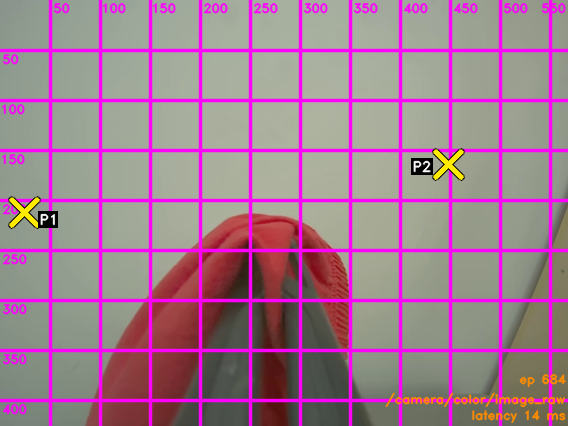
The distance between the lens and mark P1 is 425 mm.
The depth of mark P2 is 547 mm.
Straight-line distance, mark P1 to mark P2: 713 mm.
